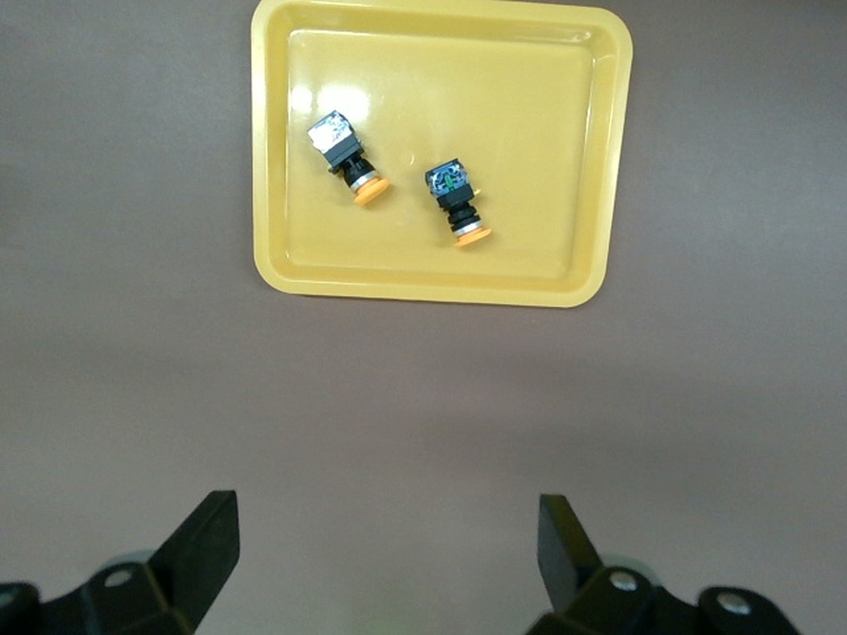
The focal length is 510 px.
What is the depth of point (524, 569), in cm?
58.2
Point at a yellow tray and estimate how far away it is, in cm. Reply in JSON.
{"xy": [507, 86], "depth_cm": 48.0}
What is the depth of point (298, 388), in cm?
53.3
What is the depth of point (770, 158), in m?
0.497
